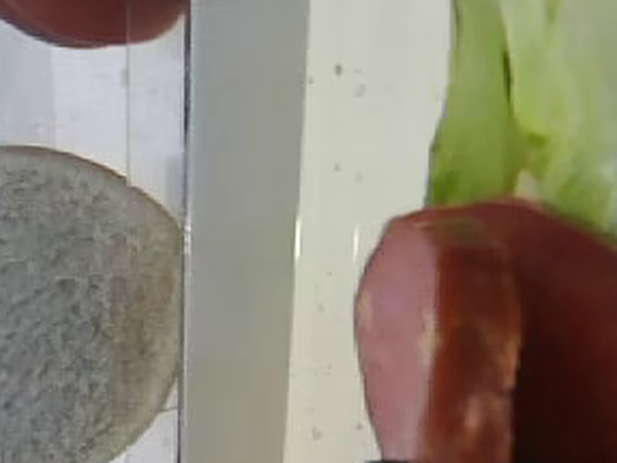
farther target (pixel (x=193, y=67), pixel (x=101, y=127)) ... pixel (x=101, y=127)
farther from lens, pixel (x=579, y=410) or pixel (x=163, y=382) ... pixel (x=163, y=382)
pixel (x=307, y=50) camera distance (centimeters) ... 23.4
